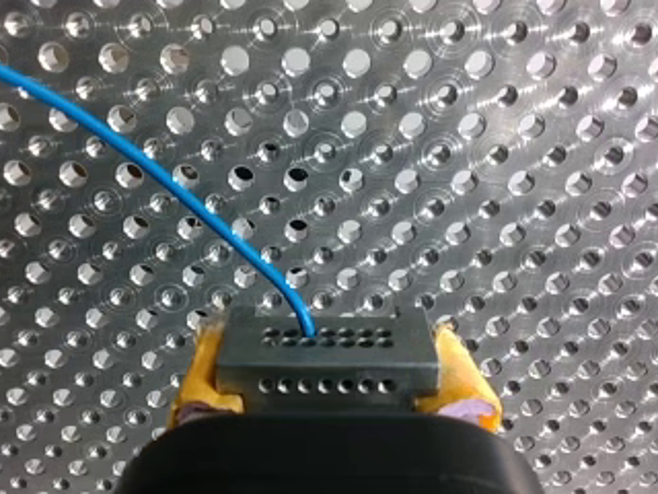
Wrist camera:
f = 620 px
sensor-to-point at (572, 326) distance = 25 cm.
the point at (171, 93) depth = 21 cm.
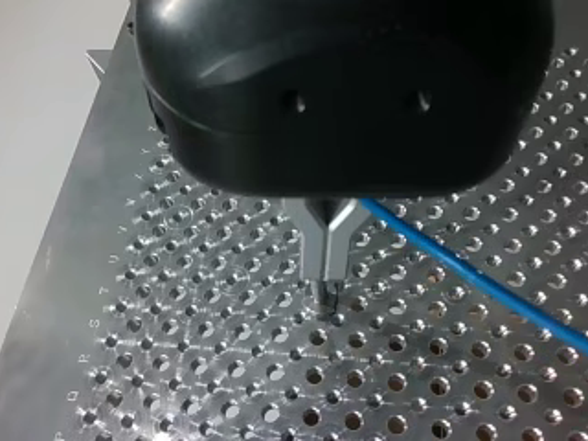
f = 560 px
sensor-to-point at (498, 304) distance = 29 cm.
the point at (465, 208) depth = 32 cm.
